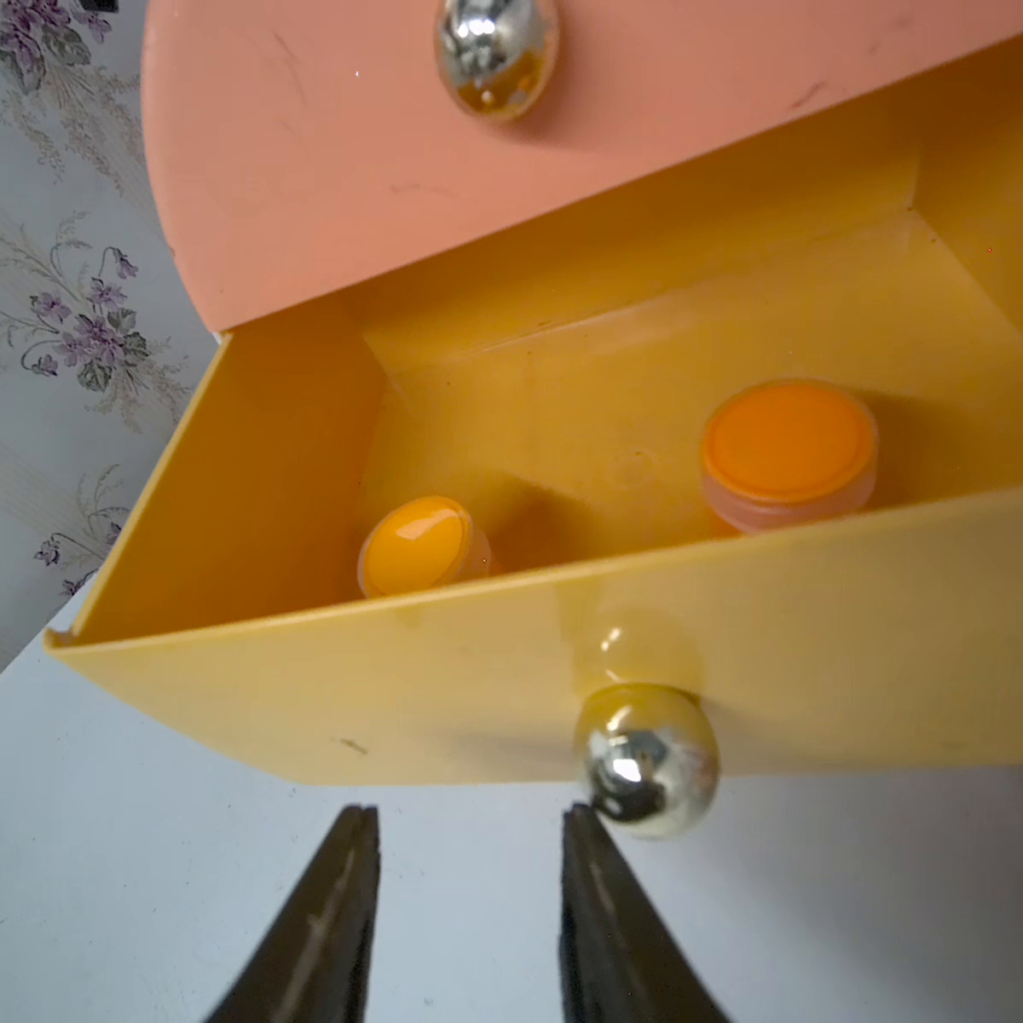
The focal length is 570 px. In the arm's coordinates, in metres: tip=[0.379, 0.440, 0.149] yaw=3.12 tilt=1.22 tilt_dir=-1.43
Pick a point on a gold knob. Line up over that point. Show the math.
Gold knob: at (648, 770)
Going straight down, the gripper lands at: (628, 943)
Error right in the picture ≈ 0.032 m
Error up in the picture ≈ 0.006 m
Picture right, in the arm's axes = (cos(yaw), sin(yaw)) = (cos(3.12), sin(3.12)) = (-1.000, 0.022)
Picture up, in the arm's axes = (-sin(yaw), cos(yaw)) = (-0.022, -1.000)
Move = error right × picture right + error up × picture up = 0.032 × (-1.000, 0.022) + 0.006 × (-0.022, -1.000) = (-0.032, -0.005) m
Target = tip + move = (0.379, 0.440) + (-0.032, -0.005) = (0.347, 0.435) m
Distance to move = √((-0.032)² + (-0.005)²) = 0.032 m
Lined up before moving (within 0.02 m)? 0.032 ≥ 0.02, so no
